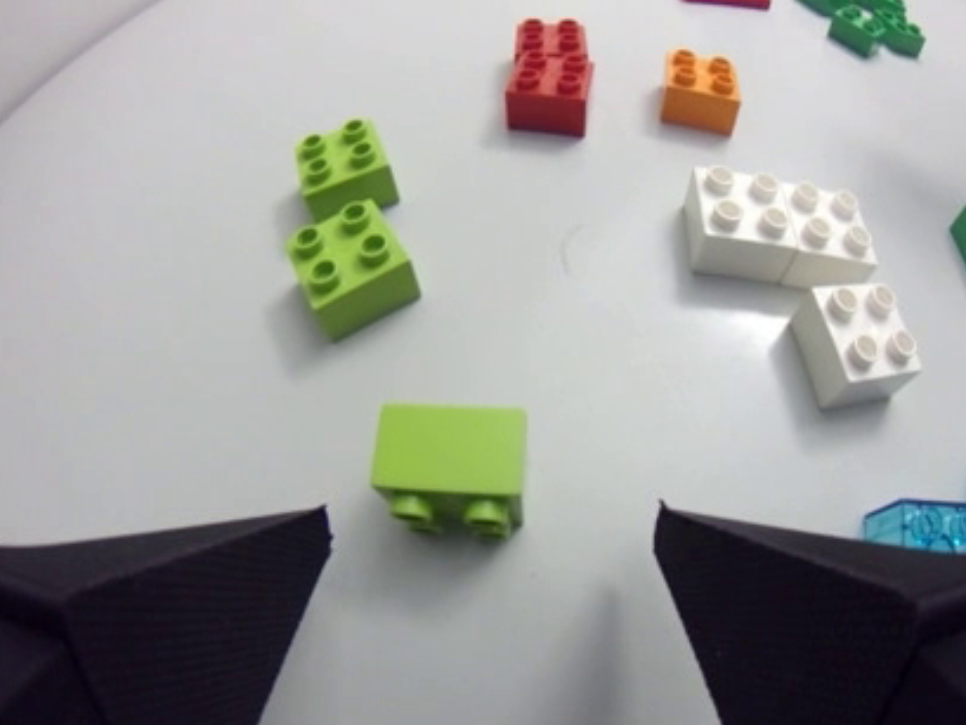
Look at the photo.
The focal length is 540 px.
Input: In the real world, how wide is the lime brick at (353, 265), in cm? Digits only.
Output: 3.0
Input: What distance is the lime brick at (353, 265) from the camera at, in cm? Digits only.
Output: 14.9
